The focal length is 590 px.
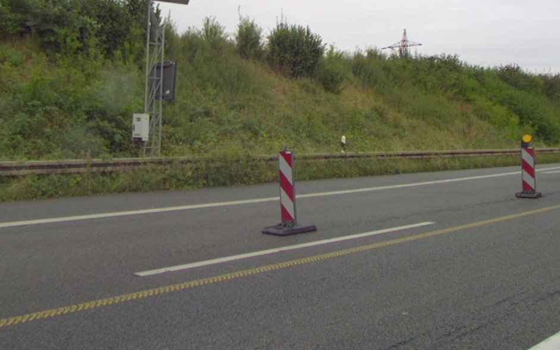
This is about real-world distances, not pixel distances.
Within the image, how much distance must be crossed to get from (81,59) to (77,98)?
3682 millimetres

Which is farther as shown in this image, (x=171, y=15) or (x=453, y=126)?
(x=453, y=126)

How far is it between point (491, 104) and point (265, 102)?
82.7 ft

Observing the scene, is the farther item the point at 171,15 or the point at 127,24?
the point at 171,15

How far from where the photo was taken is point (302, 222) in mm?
9463

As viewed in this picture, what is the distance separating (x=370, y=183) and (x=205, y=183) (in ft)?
15.4

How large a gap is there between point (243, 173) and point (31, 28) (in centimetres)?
1183

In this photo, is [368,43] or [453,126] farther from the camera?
[368,43]

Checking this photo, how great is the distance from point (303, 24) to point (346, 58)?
790 centimetres

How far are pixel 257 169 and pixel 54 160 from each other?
20.2 ft

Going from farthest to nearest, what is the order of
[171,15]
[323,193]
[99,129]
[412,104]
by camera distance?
[412,104] > [171,15] > [99,129] > [323,193]

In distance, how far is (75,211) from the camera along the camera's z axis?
1026 cm

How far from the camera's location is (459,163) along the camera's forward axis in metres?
25.9

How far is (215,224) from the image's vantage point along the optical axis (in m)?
9.28

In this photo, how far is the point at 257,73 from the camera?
31419 millimetres

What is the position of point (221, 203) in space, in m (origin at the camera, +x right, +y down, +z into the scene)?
(-1.19, 0.54, 12.01)

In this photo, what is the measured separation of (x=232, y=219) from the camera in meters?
10.0

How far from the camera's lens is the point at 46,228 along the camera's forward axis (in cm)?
857

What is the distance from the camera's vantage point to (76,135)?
16.5 meters

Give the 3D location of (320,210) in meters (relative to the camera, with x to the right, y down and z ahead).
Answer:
(0.71, 0.63, 11.23)

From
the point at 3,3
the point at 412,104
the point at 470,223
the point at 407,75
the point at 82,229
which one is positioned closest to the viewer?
the point at 82,229

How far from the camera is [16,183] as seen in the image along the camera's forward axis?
39.6 ft

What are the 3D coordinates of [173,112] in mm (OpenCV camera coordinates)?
(-3904, -2193, 21274)
